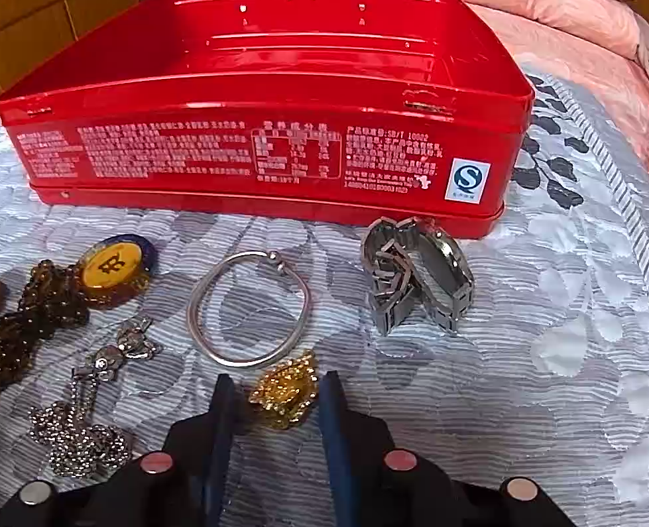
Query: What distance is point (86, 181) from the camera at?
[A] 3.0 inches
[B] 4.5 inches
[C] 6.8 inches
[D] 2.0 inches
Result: [C] 6.8 inches
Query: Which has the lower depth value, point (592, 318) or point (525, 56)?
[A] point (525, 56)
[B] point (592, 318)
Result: [B] point (592, 318)
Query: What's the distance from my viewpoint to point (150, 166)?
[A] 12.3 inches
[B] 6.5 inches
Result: [B] 6.5 inches
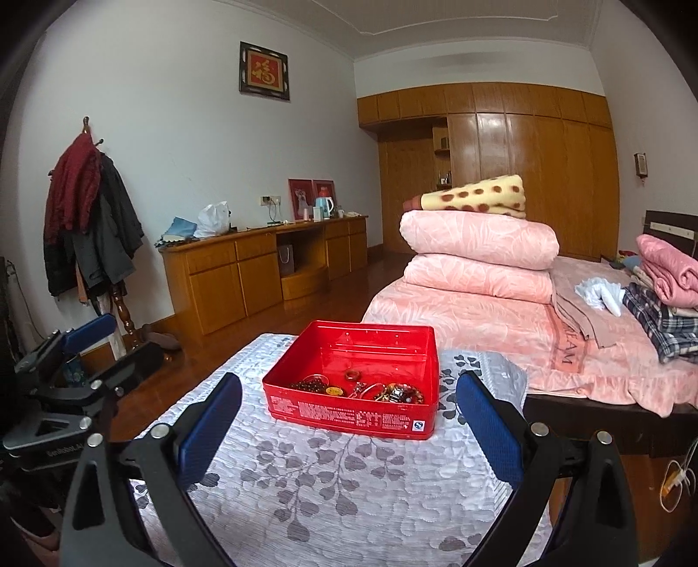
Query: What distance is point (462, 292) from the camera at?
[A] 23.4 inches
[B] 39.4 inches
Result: [B] 39.4 inches
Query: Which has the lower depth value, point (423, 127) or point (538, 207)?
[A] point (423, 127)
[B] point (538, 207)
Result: [B] point (538, 207)
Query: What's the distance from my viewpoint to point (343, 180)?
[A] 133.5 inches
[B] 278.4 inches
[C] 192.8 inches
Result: [A] 133.5 inches
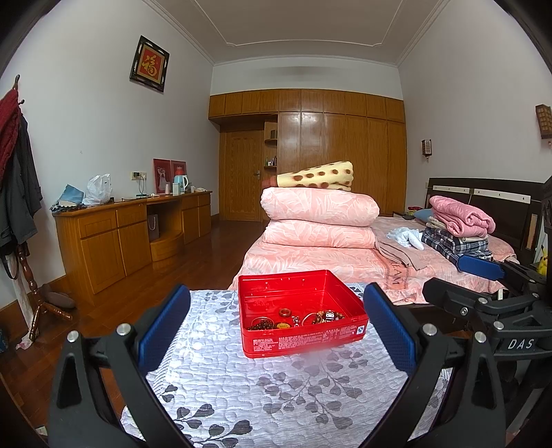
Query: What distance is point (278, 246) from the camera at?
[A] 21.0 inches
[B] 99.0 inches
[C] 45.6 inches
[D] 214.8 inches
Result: [C] 45.6 inches
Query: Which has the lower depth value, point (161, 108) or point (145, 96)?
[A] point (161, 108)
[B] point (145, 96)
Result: [B] point (145, 96)
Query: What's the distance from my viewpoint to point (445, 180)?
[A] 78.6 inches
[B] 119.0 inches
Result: [A] 78.6 inches
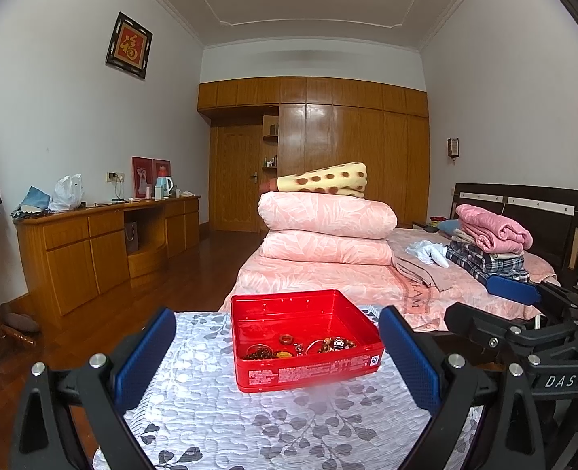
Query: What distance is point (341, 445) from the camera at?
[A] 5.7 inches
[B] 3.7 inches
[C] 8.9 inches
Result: [C] 8.9 inches
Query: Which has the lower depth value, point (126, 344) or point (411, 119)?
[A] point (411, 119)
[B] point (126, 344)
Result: [B] point (126, 344)
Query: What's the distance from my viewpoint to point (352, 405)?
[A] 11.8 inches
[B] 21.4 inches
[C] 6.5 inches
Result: [A] 11.8 inches
